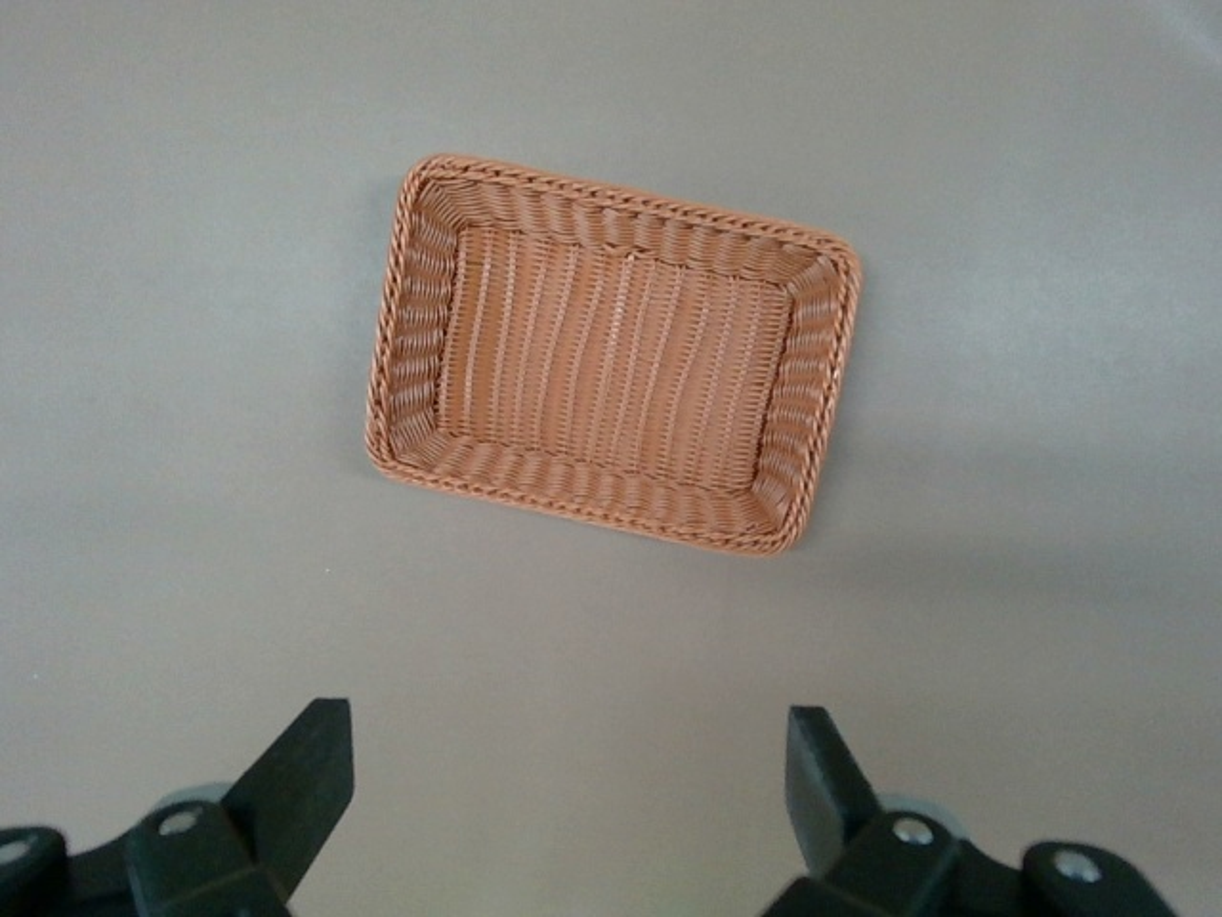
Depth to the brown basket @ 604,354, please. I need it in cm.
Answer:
Close to 60.8 cm.
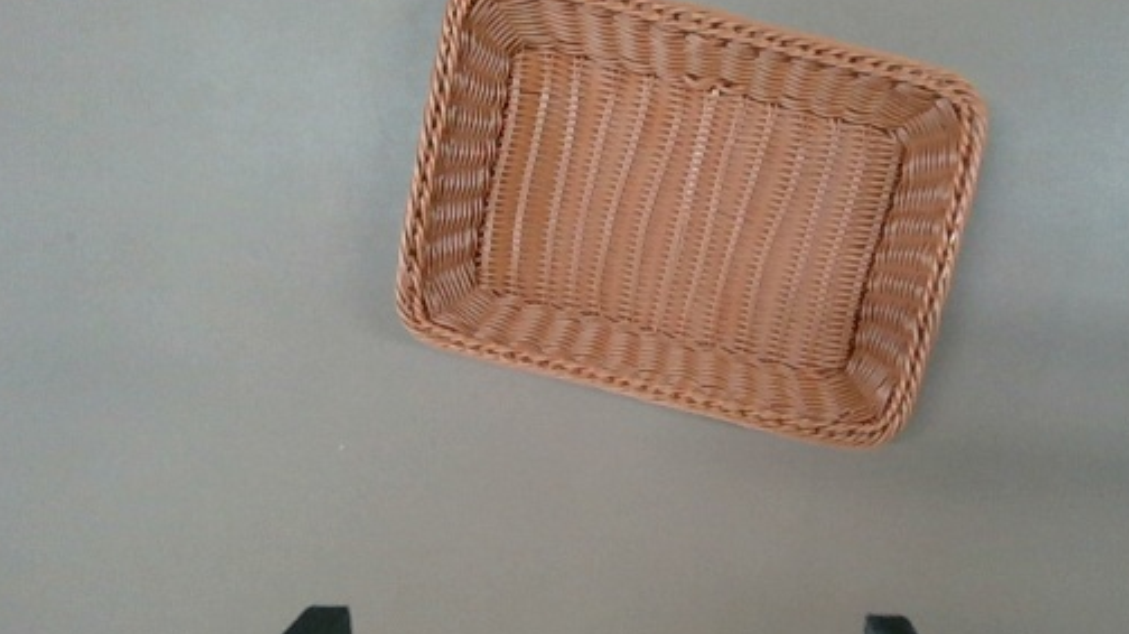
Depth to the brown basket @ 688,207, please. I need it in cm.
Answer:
Close to 60.6 cm.
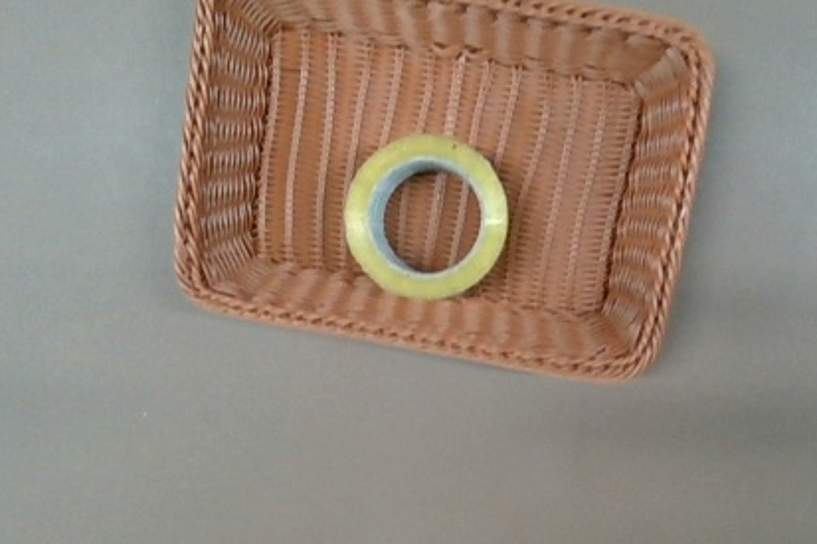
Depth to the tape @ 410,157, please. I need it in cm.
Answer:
Close to 52.3 cm.
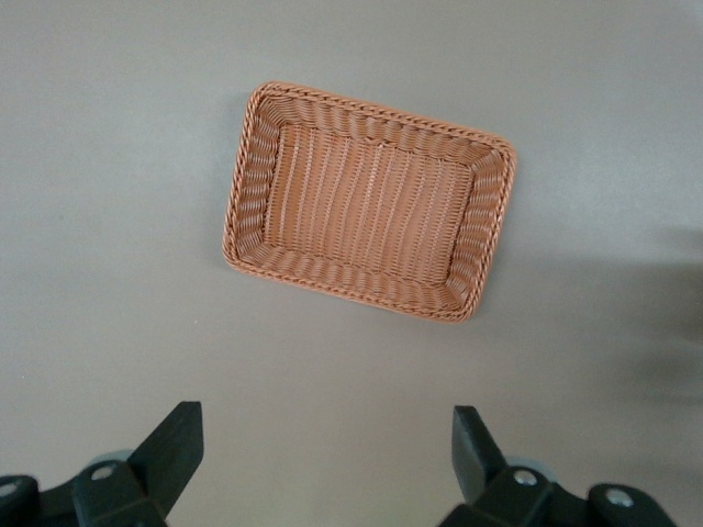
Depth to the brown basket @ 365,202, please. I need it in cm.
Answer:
Close to 59.8 cm.
